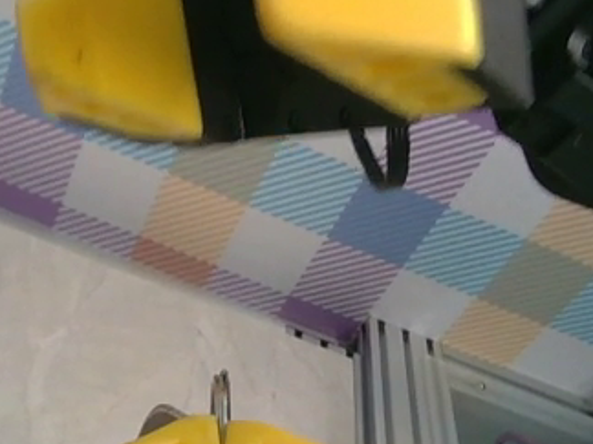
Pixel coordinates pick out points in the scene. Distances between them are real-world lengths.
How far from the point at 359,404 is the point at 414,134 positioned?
263mm

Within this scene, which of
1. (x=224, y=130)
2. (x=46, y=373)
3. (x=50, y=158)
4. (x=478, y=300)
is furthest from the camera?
(x=478, y=300)

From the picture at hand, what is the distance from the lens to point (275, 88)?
0.200 metres

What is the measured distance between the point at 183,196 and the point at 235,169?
0.208 feet

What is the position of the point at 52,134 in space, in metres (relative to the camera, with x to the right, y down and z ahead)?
(-0.240, -0.086, 0.684)

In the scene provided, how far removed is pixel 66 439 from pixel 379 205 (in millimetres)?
364

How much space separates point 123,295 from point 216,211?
13.2cm

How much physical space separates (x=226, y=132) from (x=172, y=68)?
27 mm

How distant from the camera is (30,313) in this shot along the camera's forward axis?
59.8 centimetres

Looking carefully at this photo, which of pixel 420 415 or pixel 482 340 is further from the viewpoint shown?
pixel 482 340

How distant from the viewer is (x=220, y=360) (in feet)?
2.166

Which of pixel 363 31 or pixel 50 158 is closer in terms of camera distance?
pixel 363 31

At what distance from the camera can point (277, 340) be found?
715 mm

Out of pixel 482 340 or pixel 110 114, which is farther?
pixel 482 340

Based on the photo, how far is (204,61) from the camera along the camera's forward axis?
193 mm

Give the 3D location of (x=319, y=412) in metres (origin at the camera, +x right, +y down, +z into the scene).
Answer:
(0.019, 0.173, 0.670)

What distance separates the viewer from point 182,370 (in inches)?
24.88

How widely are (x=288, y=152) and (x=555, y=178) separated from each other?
435 mm

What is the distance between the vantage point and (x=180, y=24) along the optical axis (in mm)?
185

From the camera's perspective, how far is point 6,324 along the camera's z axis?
57.9 cm

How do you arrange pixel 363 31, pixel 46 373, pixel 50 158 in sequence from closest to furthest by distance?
pixel 363 31
pixel 46 373
pixel 50 158

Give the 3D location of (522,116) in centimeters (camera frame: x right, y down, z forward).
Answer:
(7.7, -3.7, 25.5)

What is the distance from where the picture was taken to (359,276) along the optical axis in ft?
2.539
